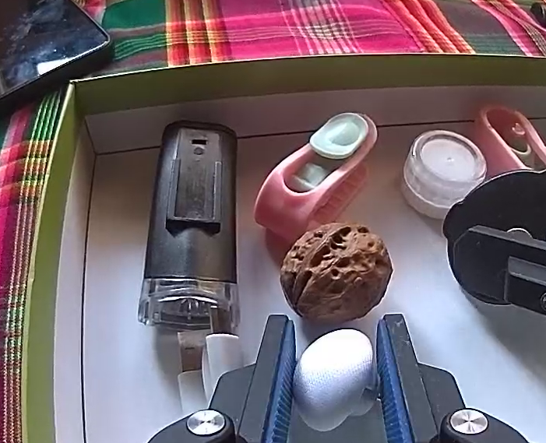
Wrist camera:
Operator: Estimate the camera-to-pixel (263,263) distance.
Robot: approximately 147mm
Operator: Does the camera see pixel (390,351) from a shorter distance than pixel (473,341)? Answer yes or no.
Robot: yes
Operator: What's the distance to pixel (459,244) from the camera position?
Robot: approximately 136mm
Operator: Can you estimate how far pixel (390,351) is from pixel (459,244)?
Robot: approximately 51mm
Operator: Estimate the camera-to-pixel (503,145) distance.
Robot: approximately 157mm
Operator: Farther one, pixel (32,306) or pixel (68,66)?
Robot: pixel (68,66)
